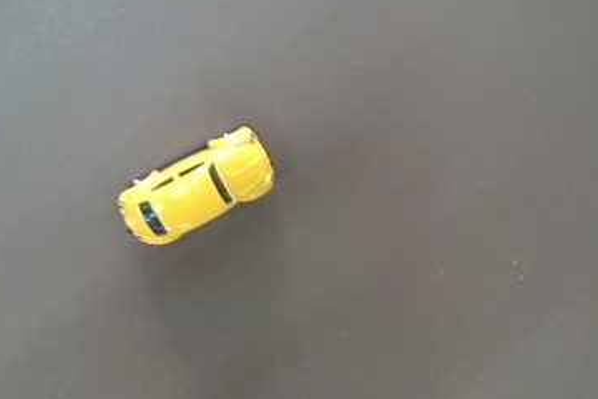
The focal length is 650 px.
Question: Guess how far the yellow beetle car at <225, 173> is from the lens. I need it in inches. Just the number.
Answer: 16.6

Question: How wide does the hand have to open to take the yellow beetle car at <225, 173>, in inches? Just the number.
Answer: 1.8

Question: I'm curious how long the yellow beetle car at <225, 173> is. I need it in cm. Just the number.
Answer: 10.6

